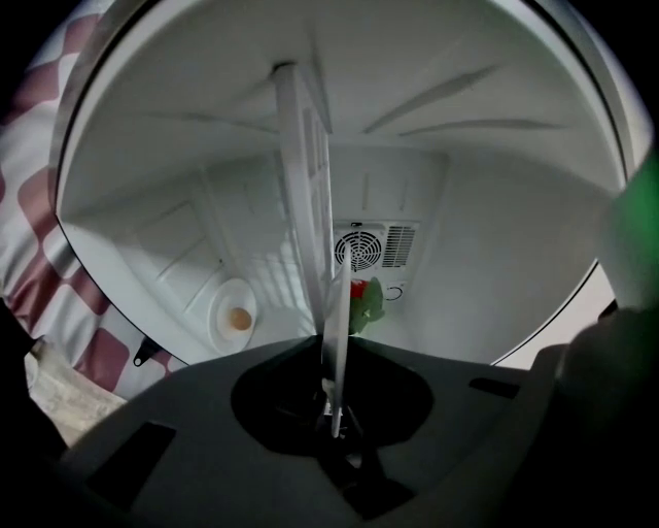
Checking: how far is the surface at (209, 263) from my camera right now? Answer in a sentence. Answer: It's 0.222 m away.
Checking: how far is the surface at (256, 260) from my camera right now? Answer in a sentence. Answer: It's 0.294 m away.
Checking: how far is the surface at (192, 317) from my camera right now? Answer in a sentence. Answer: It's 0.182 m away.
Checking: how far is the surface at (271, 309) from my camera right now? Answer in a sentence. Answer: It's 0.379 m away.
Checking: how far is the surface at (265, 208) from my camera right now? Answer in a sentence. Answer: It's 0.232 m away.
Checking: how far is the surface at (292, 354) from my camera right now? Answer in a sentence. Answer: It's 0.073 m away.
